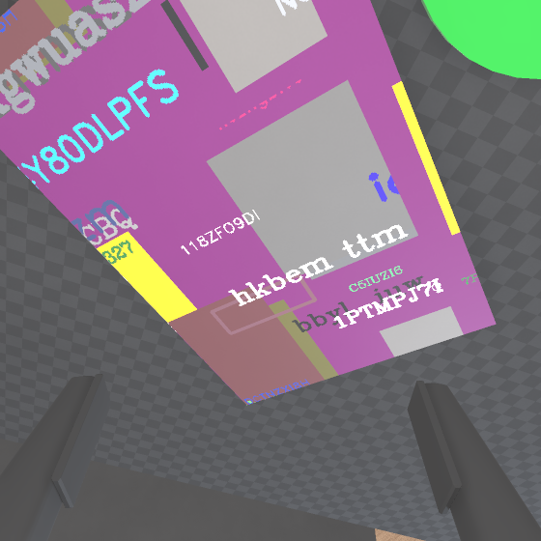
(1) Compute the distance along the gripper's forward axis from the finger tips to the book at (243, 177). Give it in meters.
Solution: 0.076 m
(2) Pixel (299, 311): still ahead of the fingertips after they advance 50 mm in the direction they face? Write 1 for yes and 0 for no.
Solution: 1
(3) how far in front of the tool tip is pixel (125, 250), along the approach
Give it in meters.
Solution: 0.079 m
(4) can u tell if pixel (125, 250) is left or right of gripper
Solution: Left
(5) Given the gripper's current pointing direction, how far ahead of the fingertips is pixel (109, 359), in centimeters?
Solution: 9.9 cm
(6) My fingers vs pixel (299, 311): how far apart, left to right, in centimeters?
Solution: Right by 1.6 cm
